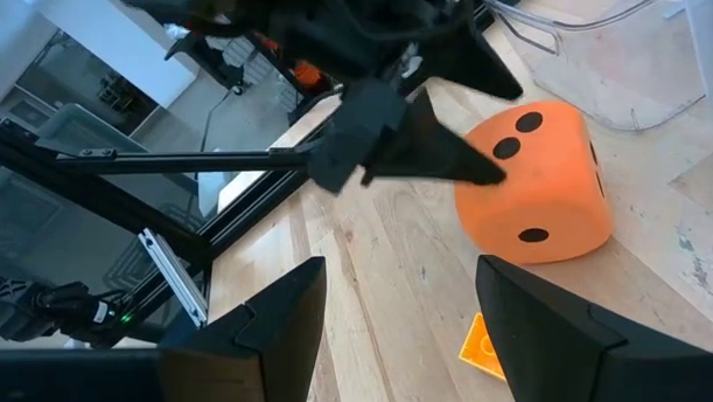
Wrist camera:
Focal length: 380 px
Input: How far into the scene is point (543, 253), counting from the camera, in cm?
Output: 24.3 cm
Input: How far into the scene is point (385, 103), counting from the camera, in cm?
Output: 16.5 cm
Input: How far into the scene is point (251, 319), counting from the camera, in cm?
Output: 6.7 cm
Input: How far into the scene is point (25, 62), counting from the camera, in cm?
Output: 418.4 cm
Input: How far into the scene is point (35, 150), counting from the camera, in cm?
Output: 43.6 cm
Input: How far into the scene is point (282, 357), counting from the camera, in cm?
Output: 6.7 cm
